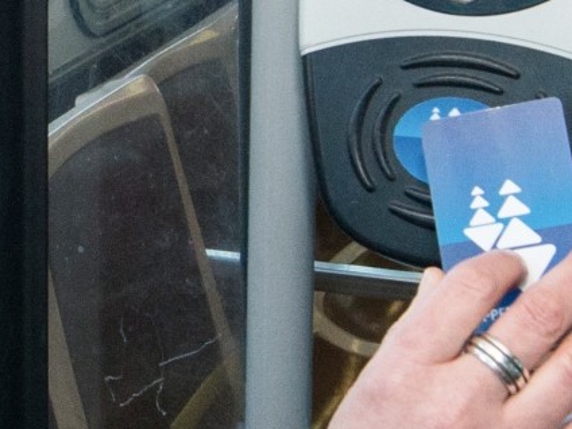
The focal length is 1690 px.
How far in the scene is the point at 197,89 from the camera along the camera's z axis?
1.63m

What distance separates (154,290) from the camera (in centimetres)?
148

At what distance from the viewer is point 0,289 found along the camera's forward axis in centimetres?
112

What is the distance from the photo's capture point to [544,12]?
2.65ft

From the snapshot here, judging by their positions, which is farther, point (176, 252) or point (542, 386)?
point (176, 252)

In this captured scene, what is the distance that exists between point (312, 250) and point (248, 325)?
0.19ft

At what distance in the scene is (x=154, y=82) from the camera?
1.55 m

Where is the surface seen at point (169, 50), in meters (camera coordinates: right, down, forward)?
(-0.11, -0.15, 1.60)

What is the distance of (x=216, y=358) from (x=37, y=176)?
531mm

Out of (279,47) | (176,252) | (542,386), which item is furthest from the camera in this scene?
(176,252)

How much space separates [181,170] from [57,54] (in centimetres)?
36

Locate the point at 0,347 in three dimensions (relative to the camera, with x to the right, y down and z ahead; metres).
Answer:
(-0.19, 0.09, 1.13)

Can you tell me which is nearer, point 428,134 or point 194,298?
point 428,134

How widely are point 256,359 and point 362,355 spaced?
1306 millimetres

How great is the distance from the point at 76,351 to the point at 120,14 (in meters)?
0.34

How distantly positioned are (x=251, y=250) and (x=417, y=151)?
0.16 m

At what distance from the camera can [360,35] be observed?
850mm

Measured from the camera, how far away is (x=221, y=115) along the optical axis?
5.57 ft

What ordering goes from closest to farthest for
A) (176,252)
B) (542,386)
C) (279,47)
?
(542,386) → (279,47) → (176,252)

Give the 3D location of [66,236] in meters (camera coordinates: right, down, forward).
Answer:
(-0.16, 0.02, 1.25)

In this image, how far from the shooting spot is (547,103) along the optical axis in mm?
783

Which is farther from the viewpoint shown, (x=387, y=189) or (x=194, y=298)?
(x=194, y=298)

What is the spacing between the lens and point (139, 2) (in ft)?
5.12
